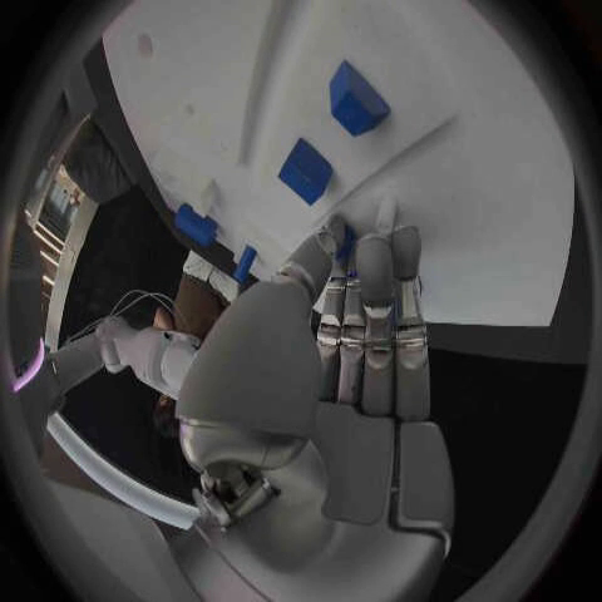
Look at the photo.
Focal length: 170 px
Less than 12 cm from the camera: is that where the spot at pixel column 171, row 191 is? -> no
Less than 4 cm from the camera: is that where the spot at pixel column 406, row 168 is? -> no
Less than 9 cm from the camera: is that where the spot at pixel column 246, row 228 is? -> no
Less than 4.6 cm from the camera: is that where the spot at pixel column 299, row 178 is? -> no
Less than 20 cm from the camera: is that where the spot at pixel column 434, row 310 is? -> yes
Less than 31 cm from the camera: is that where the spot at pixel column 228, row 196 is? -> yes
